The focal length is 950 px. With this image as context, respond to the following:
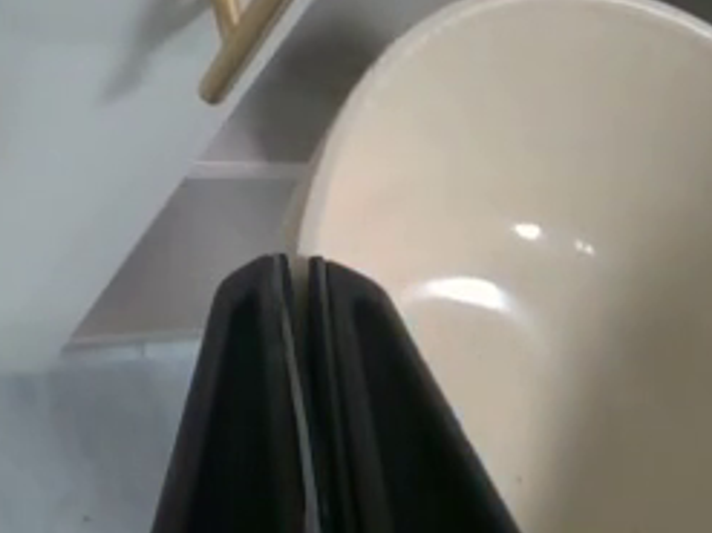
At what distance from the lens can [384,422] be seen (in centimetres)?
9.2

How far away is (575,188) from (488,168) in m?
0.021

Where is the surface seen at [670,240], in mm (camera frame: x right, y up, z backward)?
(63, 5, -203)

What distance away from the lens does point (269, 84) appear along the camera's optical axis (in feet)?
1.853

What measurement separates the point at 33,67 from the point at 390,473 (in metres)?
0.302

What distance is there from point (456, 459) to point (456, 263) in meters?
0.105

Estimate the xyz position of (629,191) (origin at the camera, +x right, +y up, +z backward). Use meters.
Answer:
(0.053, 0.015, -0.199)

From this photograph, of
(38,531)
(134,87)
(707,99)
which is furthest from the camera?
(38,531)

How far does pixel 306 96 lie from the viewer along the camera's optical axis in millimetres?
571

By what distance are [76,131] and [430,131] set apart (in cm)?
26.5

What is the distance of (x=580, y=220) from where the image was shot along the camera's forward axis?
20.0cm

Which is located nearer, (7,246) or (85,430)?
(7,246)

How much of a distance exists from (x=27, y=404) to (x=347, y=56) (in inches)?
16.33

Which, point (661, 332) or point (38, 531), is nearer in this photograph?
point (661, 332)

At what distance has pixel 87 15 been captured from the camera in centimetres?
32.8

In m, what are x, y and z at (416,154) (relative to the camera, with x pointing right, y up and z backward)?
(0.010, 0.020, -0.171)

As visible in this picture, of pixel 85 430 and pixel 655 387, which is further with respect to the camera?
pixel 85 430

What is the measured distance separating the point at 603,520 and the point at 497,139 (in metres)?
0.081

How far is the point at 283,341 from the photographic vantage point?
10.2 cm

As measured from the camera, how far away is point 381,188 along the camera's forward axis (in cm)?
16.9

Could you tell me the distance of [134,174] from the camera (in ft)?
1.480

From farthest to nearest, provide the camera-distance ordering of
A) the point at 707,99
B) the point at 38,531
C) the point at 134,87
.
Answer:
1. the point at 38,531
2. the point at 134,87
3. the point at 707,99

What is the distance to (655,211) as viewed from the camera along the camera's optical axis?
0.661 feet
